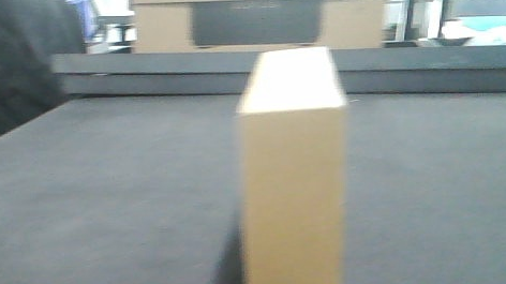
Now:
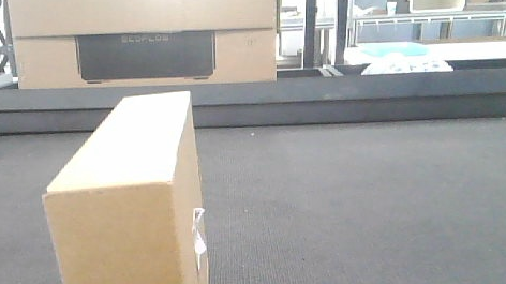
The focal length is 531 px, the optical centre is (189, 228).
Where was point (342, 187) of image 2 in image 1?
[449, 150]
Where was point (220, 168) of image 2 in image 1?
hidden
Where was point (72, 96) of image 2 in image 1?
[181, 61]
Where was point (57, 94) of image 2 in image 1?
[168, 58]
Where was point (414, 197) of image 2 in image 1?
out of view
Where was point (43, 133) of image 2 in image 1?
[152, 95]
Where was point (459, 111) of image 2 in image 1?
out of view
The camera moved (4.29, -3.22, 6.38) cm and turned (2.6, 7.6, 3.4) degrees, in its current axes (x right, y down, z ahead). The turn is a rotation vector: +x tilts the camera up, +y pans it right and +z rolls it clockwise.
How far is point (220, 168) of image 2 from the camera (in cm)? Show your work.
Same point in image 1: hidden, so can't triangulate
Depth ~ 75.2 cm
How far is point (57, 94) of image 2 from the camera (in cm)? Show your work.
Same point in image 1: (168, 58)
Lens distortion: small
Corrected for the turn = (168, 58) rotated by (-2.6, -7.6, -3.4) degrees = (88, 85)
Disparity in x = 88 - 57 = 31 px
Pixels from centre = 88 - 189 = -101 px
Depth = (focal length * move right - pixels from centre * move ahead) / disparity = (531 * 4.29 - (-101) * 6.38) / 31 = (2277.99 - (-644.38)) / 31 = 2922.37 / 31 = 94.3 cm
